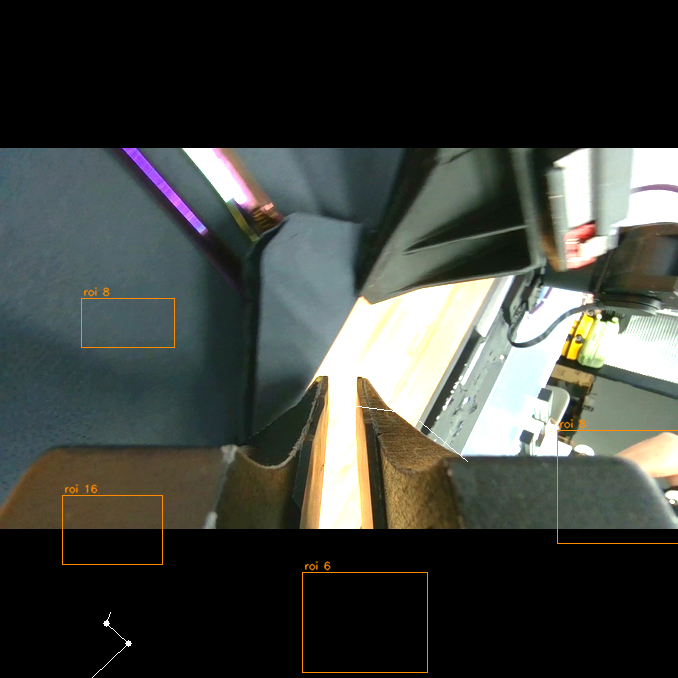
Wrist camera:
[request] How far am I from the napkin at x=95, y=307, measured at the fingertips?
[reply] 9.2 cm from the fingertips.
